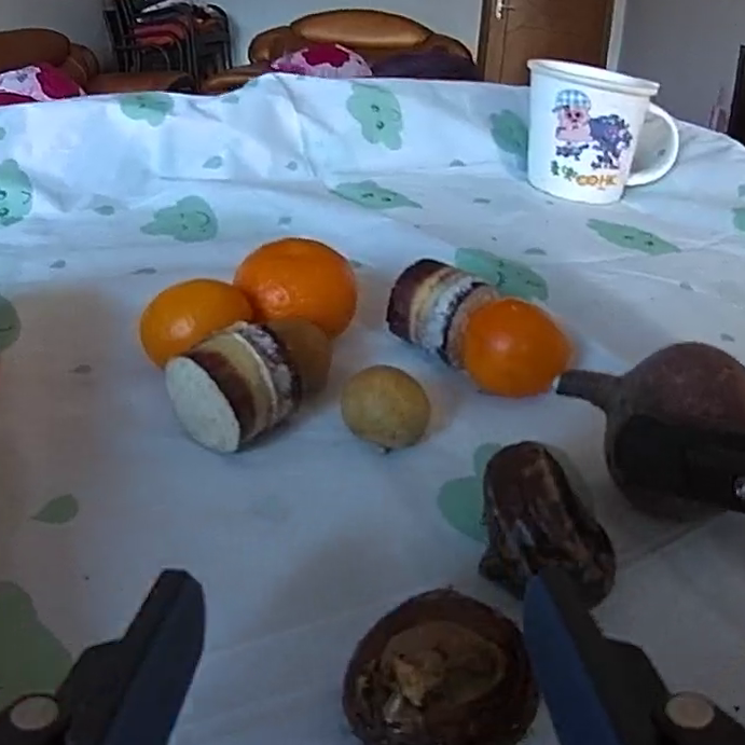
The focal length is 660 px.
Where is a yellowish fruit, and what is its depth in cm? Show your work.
Location: (385, 405)
Opposite edges: (343, 389), (429, 423)
Size in pixels = √((429 - 343)² + (423 - 389)²) = 92 px
Real size ≈ 2.7 cm
Depth = focal length · real size / size in pixels = 660 · 2.7 / 92 = 19.4 cm
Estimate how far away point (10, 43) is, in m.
2.59
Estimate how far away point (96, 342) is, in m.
0.24
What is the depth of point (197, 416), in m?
0.19
